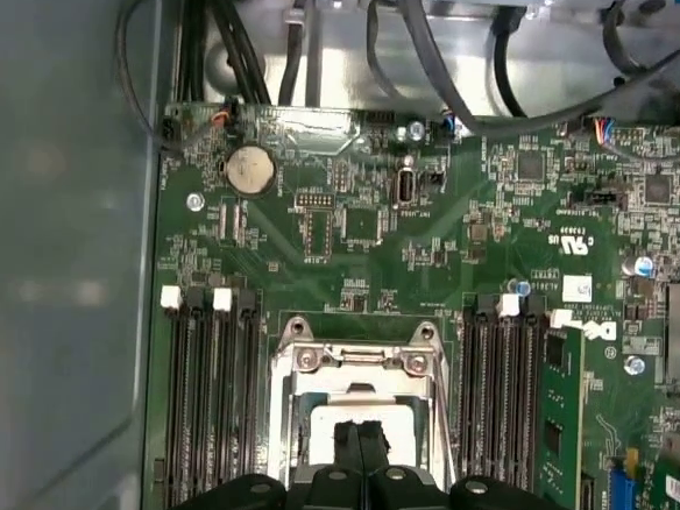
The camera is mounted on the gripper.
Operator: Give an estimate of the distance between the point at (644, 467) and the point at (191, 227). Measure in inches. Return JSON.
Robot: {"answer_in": 8.3}
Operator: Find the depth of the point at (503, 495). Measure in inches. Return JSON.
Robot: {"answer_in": 3.9}
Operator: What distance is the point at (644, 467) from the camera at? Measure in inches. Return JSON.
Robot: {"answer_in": 7.4}
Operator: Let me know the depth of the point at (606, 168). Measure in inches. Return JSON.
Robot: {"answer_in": 8.1}
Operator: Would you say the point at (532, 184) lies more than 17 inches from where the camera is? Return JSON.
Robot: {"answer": false}
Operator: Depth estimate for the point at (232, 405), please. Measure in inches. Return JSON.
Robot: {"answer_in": 7.7}
